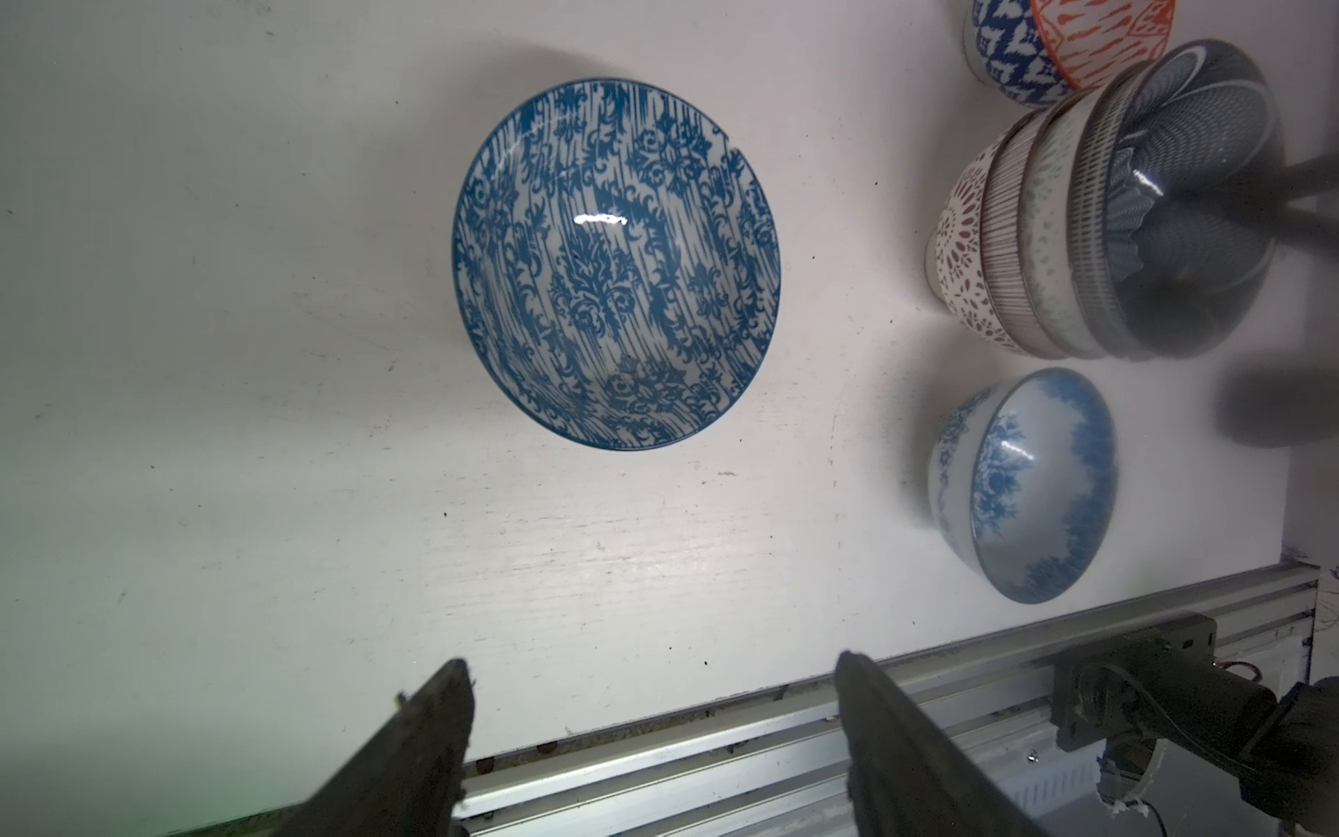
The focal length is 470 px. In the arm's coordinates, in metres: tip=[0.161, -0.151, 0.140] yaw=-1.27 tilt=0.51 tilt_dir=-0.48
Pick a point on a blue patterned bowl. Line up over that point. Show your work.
Blue patterned bowl: at (616, 254)
Going straight down, the gripper lands at: (558, 499)
Error right in the image ≈ 0.027 m
Error up in the image ≈ 0.104 m
Image right, in the arm's axes = (cos(yaw), sin(yaw)) = (cos(-1.27), sin(-1.27)) = (0.296, -0.955)
Image up, in the arm's axes = (-sin(yaw), cos(yaw)) = (0.955, 0.296)
Move = error right · image right + error up · image up = 0.027 · (0.296, -0.955) + 0.104 · (0.955, 0.296) = (0.107, 0.005) m
New position = tip + move = (0.161, -0.151) + (0.107, 0.005) = (0.268, -0.146) m
Length of the move = √(0.107² + 0.005²) = 0.107 m
Lined up to begin with (within 0.02 m)? 0.107 ≥ 0.02, so no
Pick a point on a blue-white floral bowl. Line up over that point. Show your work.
Blue-white floral bowl: at (1025, 448)
Going straight down, the gripper lands at: (558, 499)
Error right in the image ≈ 0.285 m
Error up in the image ≈ 0.006 m
Image right, in the arm's axes = (cos(yaw), sin(yaw)) = (cos(-1.27), sin(-1.27)) = (0.296, -0.955)
Image up, in the arm's axes = (-sin(yaw), cos(yaw)) = (0.955, 0.296)
Move = error right · image right + error up · image up = 0.285 · (0.296, -0.955) + 0.006 · (0.955, 0.296) = (0.090, -0.270) m
New position = tip + move = (0.161, -0.151) + (0.090, -0.270) = (0.251, -0.421) m
Length of the move = √(0.090² + (-0.270)²) = 0.285 m
Lined up to begin with (within 0.02 m)? 0.285 ≥ 0.02, so no
